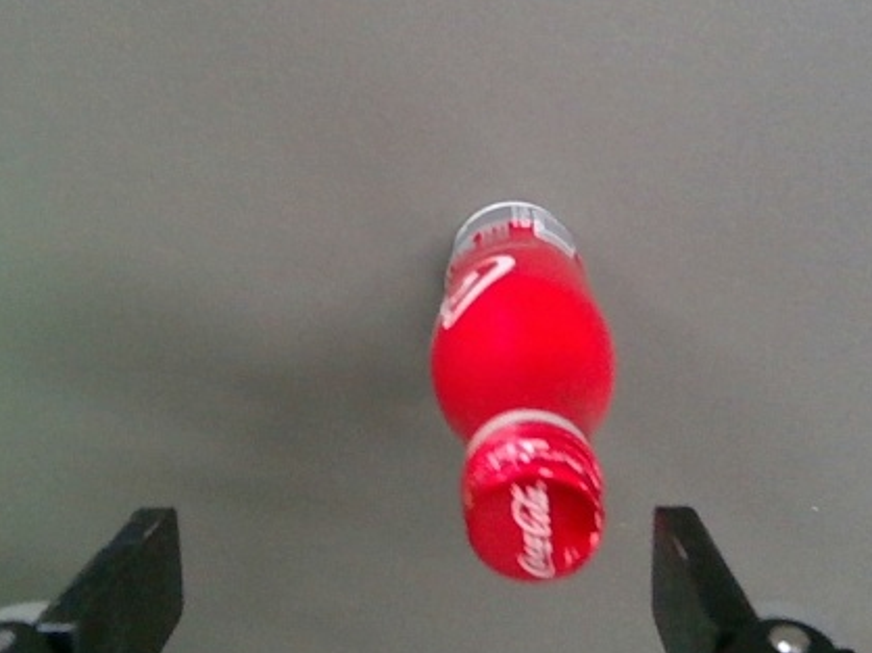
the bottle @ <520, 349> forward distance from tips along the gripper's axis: 4cm
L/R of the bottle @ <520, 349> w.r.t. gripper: Right
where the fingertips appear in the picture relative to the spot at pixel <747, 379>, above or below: Below
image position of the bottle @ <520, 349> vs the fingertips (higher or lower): Higher
